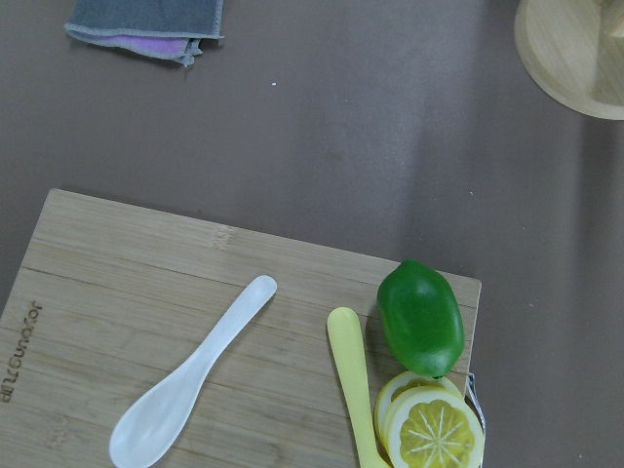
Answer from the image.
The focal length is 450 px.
In camera coordinates, the surface at [88, 286] has a depth of 328 millimeters.
The depth of the surface at [65, 352] is 318 millimeters.
The surface at [97, 360] is at a depth of 316 millimeters.
The surface at [472, 92] lies at roughly 367 millimeters from the camera.
